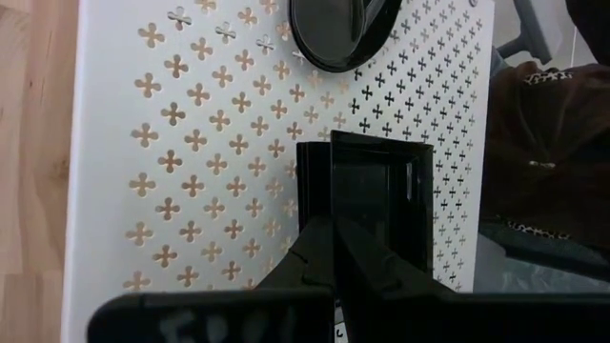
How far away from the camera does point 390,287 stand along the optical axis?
0.061 metres

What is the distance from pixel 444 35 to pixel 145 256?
0.630ft

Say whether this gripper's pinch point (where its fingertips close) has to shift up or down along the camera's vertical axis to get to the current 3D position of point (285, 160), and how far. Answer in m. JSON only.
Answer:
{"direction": "up", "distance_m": 0.025}

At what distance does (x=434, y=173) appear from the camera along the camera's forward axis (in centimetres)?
18.5

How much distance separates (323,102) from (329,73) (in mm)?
13

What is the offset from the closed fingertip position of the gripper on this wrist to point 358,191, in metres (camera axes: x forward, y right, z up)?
(0.024, 0.012, 0.011)

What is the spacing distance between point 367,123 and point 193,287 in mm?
104

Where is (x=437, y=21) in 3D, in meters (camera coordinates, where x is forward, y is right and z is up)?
(0.178, 0.076, 0.089)

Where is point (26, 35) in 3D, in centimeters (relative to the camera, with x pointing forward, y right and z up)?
(19.3, -17.7, 8.7)

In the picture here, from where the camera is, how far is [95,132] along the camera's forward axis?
0.091 m

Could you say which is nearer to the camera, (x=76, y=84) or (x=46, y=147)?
(x=76, y=84)

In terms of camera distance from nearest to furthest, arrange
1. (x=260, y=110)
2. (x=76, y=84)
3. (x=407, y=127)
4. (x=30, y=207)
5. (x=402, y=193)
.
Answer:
(x=76, y=84)
(x=260, y=110)
(x=402, y=193)
(x=407, y=127)
(x=30, y=207)

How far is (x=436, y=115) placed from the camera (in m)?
0.182

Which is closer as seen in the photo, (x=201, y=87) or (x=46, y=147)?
(x=201, y=87)

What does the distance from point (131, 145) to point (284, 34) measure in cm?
7.1

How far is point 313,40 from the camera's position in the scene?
0.121 metres

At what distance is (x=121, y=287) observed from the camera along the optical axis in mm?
96

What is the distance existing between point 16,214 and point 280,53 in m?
0.203

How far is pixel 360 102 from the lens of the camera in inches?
5.83

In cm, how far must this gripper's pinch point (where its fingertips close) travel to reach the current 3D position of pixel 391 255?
3.6

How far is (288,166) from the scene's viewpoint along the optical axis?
5.03 inches

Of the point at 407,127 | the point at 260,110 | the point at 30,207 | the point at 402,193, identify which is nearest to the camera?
the point at 260,110

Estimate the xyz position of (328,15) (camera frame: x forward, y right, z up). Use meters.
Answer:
(0.122, 0.008, 0.063)

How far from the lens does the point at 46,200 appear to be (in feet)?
0.666

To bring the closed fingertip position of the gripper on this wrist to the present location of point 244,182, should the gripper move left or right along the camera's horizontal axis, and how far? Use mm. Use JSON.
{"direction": "left", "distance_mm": 34}

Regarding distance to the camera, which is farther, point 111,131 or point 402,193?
point 402,193
